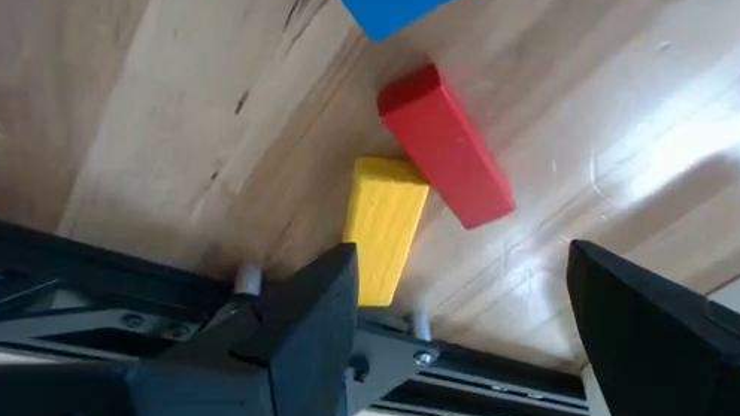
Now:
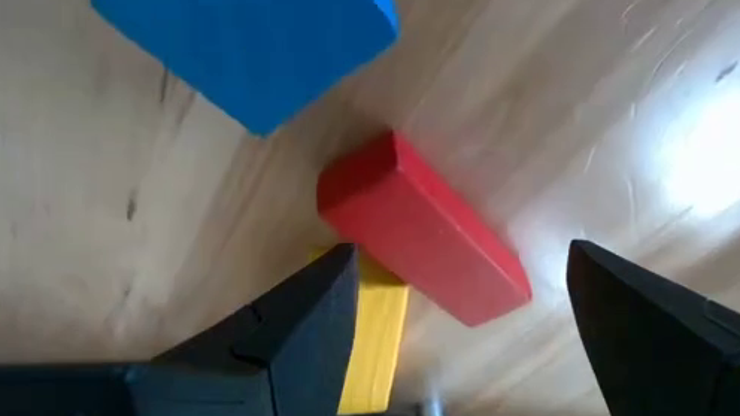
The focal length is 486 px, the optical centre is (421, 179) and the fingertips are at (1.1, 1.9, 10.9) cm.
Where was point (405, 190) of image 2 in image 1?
[442, 105]
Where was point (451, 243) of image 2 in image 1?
[465, 154]
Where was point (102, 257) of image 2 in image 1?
[204, 147]
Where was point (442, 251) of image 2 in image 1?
[458, 160]
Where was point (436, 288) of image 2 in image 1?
[448, 191]
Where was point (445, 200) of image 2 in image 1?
[465, 119]
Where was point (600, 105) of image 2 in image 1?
[576, 65]
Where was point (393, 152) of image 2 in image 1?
[437, 77]
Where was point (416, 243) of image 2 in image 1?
[441, 150]
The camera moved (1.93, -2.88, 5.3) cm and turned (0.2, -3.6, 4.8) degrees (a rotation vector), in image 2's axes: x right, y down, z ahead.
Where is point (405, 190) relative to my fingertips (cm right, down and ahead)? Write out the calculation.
Match in image 1: (442, 105)
Lens distortion: small
With the camera's turn undone = (442, 105) rotated by (-0.2, 3.6, -4.8) degrees = (466, 104)
Shift in y = 104 − 190 = -86 px
Pixels from centre = 104 − 179 = -75 px
Depth = (focal length × move down − pixels from centre × move ahead) / shift = (486 × (-2.88) − (-75) × 5.3) / (-86) = (-1399.68 − (-397.5)) / (-86) = -1002.18 / (-86) = 11.7 cm
Right of the camera = (x − centre x) × depth / focal length = (405 − 421) × 11.7 / 486 = -0.4 cm
Down from the camera = (y − centre y) × depth / focal length = (190 − 179) × 11.7 / 486 = 0.3 cm
Offset = (right, down, depth) − fingertips = (-0.4, 0.3, 11.7) − (1.1, 1.9, 10.9) = (-1.5, -1.6, 0.8) cm
If I closed now, would that point be between the fingertips? maybe
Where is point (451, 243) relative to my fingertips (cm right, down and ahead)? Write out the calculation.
Match in image 1: (465, 154)
Lens distortion: small
With the camera's turn undone = (465, 154) rotated by (-0.2, 3.6, -4.8) degrees = (494, 151)
Shift in y = 151 − 243 = -92 px
Pixels from centre = 151 − 179 = -28 px
Depth = (focal length × move down − pixels from centre × move ahead) / shift = (486 × (-2.88) − (-28) × 5.3) / (-92) = (-1399.68 − (-148.4)) / (-92) = -1251.28 / (-92) = 13.6 cm
Right of the camera = (x − centre x) × depth / focal length = (451 − 421) × 13.6 / 486 = 0.8 cm
Down from the camera = (y − centre y) × depth / focal length = (243 − 179) × 13.6 / 486 = 1.8 cm
Offset = (right, down, depth) − fingertips = (0.8, 1.8, 13.6) − (1.1, 1.9, 10.9) = (-0.3, -0.1, 2.7) cm
If I closed now, would that point be between the fingertips? no
